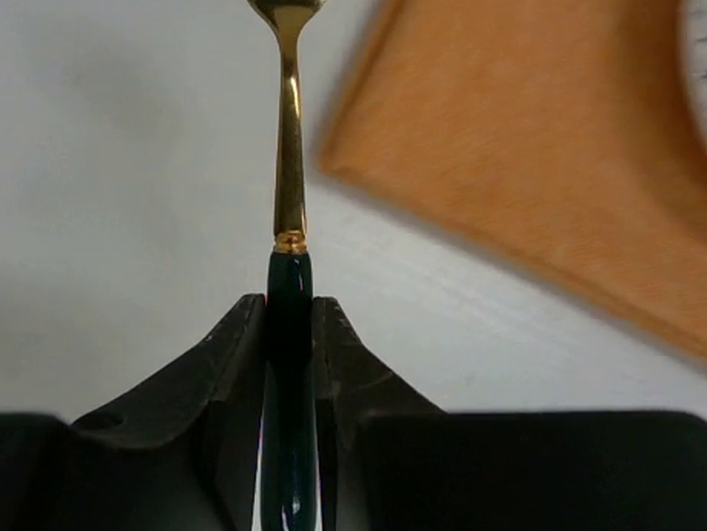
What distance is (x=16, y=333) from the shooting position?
0.762 feet

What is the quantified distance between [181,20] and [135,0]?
0.02m

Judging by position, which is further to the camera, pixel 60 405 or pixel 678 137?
pixel 678 137

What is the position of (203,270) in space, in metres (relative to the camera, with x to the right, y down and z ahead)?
(-0.064, 0.002, 0.251)

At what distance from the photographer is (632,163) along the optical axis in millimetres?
293

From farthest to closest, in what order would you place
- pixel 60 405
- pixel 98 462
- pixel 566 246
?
pixel 566 246 > pixel 60 405 > pixel 98 462

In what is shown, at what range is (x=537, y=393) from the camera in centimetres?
29.0

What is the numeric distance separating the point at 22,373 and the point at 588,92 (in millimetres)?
279

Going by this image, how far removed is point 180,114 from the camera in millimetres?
249

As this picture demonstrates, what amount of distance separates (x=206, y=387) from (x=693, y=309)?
0.27m

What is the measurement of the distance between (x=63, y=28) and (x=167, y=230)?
9.4 centimetres

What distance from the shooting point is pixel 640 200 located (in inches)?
11.52

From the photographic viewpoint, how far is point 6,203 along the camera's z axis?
0.760 ft

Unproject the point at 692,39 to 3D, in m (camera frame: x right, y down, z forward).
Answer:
(0.152, -0.102, 0.271)

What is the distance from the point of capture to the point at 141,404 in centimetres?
7.9

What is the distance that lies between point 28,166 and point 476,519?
0.821 feet

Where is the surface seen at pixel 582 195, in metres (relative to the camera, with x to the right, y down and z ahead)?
(0.105, -0.033, 0.281)

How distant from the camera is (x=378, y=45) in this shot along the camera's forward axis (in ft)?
0.83

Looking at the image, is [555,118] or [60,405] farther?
[555,118]

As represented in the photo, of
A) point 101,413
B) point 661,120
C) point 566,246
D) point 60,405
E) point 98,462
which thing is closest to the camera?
point 98,462

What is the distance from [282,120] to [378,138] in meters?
0.11

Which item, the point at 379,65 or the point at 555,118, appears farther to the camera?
the point at 555,118

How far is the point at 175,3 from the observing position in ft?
0.82
